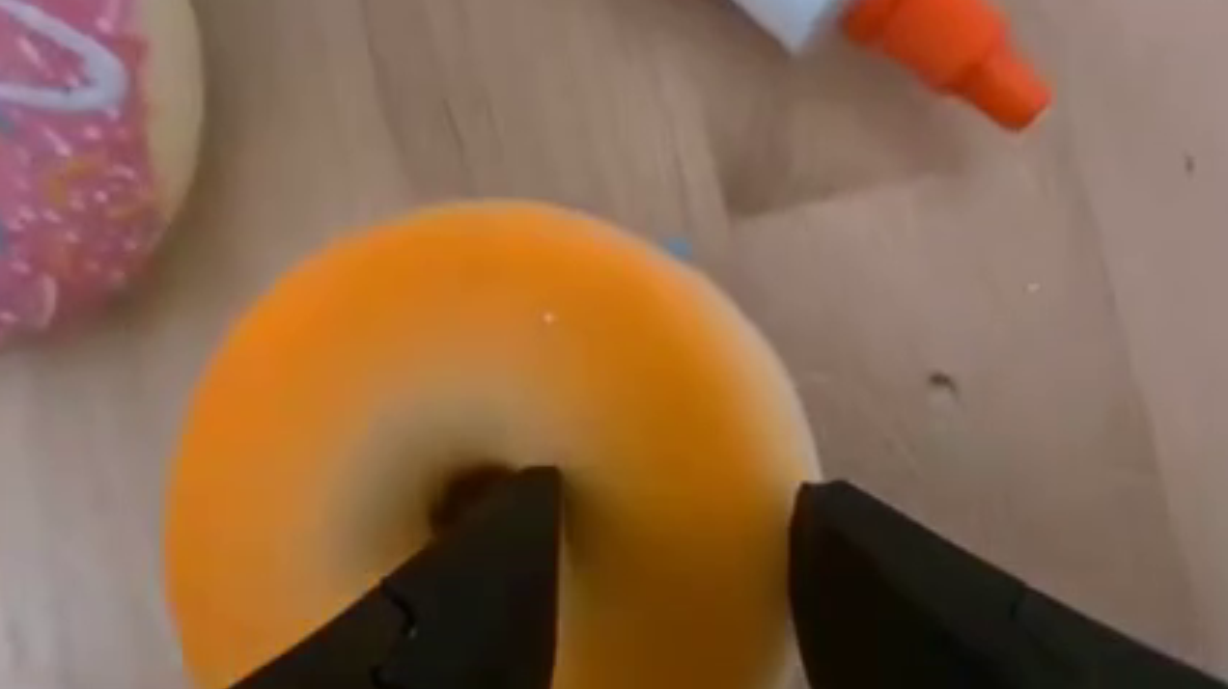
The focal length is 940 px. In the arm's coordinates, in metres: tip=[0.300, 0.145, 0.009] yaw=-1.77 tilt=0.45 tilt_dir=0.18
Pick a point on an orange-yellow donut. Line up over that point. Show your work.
Orange-yellow donut: pixel (493, 337)
Where the gripper would land: (684, 506)
Error right in the picture: about -0.021 m
Error up in the picture: about 0.019 m
Picture right, in the arm's axes = (cos(yaw), sin(yaw)) = (cos(-1.77), sin(-1.77)) = (-0.198, -0.980)
Picture up, in the arm's axes = (-sin(yaw), cos(yaw)) = (0.980, -0.198)
Move = error right * picture right + error up * picture up = -0.021 * (-0.198, -0.980) + 0.019 * (0.980, -0.198) = (0.023, 0.017) m
Target = tip + move = (0.300, 0.145) + (0.023, 0.017) = (0.323, 0.162) m
Distance to move = sqrt(0.023^2 + 0.017^2) = 0.029 m
Lined up to begin with (within 0.02 m)? 0.029 >= 0.02, so no
